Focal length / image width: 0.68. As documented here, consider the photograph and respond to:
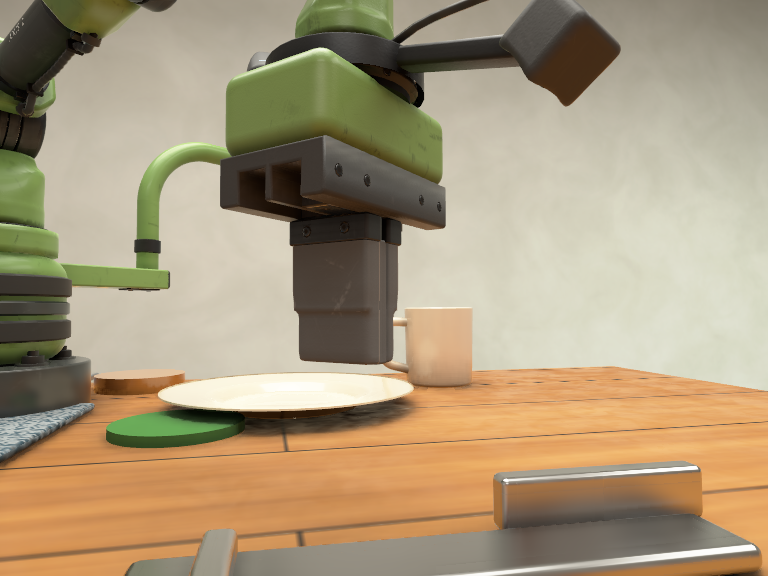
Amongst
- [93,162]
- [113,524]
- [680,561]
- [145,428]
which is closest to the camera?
[680,561]

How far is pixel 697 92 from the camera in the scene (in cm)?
302.5

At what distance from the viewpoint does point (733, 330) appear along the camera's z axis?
3.01 metres

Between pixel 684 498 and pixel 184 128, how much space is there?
8.352 ft

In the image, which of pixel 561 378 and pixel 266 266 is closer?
pixel 561 378

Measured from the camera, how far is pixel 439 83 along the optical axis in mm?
2683

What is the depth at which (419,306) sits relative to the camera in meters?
2.61

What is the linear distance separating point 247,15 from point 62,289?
94.01 inches

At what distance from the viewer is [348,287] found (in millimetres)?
215

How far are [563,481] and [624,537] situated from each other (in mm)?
28

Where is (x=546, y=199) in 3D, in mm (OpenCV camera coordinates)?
(854, -465, 2788)

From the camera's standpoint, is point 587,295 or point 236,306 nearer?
point 236,306

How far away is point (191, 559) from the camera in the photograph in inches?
7.06

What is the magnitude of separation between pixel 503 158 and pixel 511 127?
0.17 metres

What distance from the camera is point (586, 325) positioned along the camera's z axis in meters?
2.81

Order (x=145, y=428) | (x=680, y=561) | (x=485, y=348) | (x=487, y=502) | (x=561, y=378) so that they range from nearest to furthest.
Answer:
(x=680, y=561)
(x=487, y=502)
(x=145, y=428)
(x=561, y=378)
(x=485, y=348)

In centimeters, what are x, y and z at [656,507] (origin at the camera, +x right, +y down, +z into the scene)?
(11.1, 9.0, 21.7)

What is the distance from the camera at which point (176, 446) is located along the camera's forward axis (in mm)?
366

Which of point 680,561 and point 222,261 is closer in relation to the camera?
point 680,561

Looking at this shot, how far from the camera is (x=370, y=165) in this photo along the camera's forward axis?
0.20 m

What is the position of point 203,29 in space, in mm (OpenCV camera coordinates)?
(-830, -1189, 2439)

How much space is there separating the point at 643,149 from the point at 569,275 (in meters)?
0.84

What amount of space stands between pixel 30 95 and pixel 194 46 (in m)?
2.26
